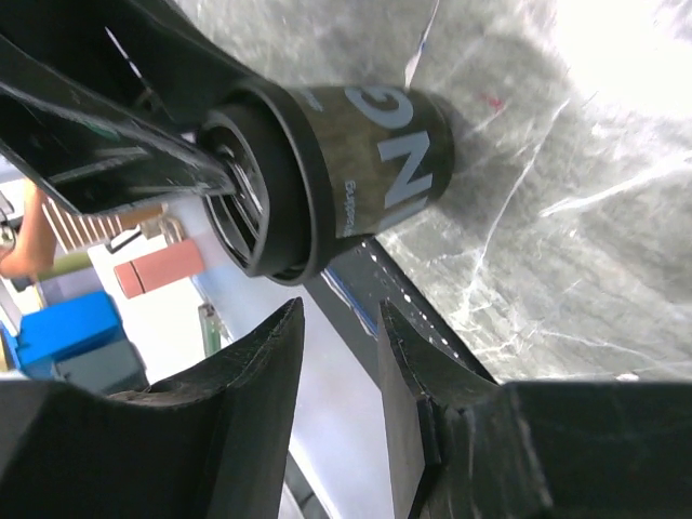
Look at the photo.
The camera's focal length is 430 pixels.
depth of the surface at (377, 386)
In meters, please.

Around 0.371 m.

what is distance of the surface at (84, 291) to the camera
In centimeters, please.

Around 254.0 cm.

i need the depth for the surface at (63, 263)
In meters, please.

Around 2.570 m.

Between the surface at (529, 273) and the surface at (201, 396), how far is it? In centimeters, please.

Around 17.7 cm.

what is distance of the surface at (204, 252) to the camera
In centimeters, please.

Around 72.4 cm.

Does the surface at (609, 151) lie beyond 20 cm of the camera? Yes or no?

No.

